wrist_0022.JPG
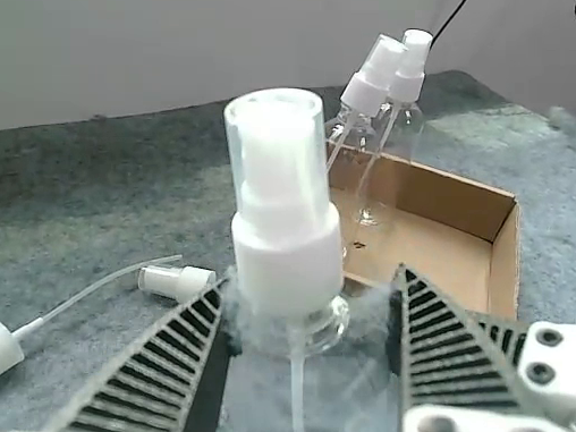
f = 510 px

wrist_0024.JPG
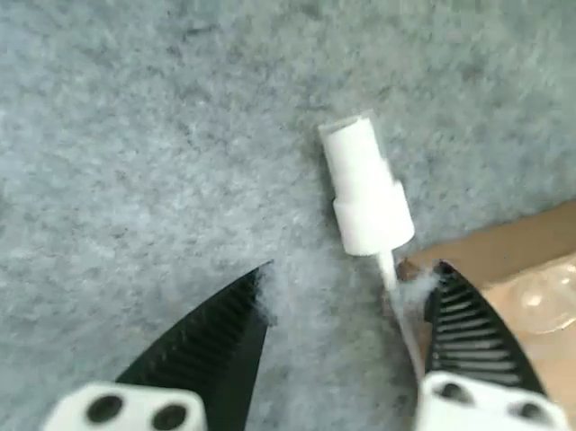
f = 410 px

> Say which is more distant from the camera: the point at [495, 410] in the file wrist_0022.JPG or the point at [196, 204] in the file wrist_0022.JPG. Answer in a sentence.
Of the point at [495, 410] in the file wrist_0022.JPG and the point at [196, 204] in the file wrist_0022.JPG, the more remote from the camera is the point at [196, 204] in the file wrist_0022.JPG.
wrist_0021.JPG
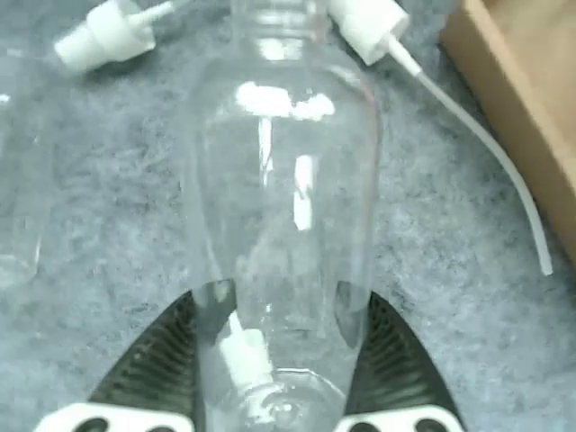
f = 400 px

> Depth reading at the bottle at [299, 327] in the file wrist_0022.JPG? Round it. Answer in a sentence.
The estimated depth of the bottle at [299, 327] in the file wrist_0022.JPG from the camera is 11 cm.
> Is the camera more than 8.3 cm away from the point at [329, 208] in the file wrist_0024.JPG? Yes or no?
yes
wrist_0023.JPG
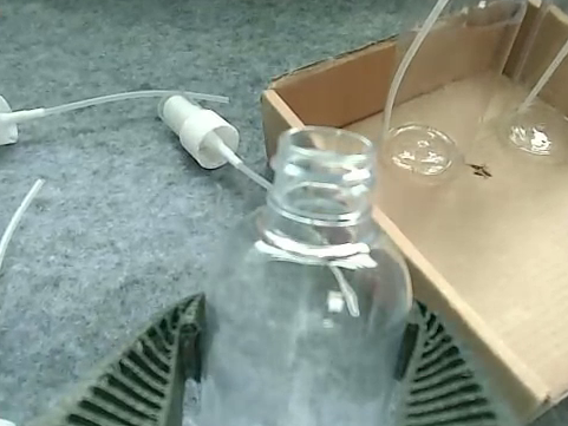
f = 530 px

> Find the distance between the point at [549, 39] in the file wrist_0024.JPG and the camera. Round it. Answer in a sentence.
The point at [549, 39] in the file wrist_0024.JPG has a depth from the camera of 14 cm.
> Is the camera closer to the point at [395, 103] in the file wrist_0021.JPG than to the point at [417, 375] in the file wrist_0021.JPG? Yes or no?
no
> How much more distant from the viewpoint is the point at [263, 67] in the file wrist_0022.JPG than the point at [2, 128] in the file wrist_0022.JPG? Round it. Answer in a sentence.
Along the depth axis, the point at [263, 67] in the file wrist_0022.JPG lies beyond the point at [2, 128] in the file wrist_0022.JPG by 12 cm.
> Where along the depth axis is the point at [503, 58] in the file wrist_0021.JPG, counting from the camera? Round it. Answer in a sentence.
The distance from the camera to the point at [503, 58] in the file wrist_0021.JPG is 13 cm.
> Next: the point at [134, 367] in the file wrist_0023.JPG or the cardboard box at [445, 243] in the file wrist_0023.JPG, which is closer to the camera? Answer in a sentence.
When the point at [134, 367] in the file wrist_0023.JPG and the cardboard box at [445, 243] in the file wrist_0023.JPG are compared by distance to the camera, the closer is the point at [134, 367] in the file wrist_0023.JPG.
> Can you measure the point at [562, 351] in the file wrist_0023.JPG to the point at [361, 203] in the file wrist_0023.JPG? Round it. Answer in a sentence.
The 3D distance between the point at [562, 351] in the file wrist_0023.JPG and the point at [361, 203] in the file wrist_0023.JPG comes to 14 cm.
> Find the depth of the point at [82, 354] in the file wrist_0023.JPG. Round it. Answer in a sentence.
The distance between the lens and the point at [82, 354] in the file wrist_0023.JPG is 19 cm.
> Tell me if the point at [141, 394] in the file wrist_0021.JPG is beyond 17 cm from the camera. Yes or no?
no
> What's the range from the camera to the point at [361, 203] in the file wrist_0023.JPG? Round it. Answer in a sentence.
From the lens, the point at [361, 203] in the file wrist_0023.JPG is about 10 cm away.
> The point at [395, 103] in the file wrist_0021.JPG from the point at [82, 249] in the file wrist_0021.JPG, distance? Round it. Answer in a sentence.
The vector from the point at [395, 103] in the file wrist_0021.JPG to the point at [82, 249] in the file wrist_0021.JPG has a length of 17 cm.
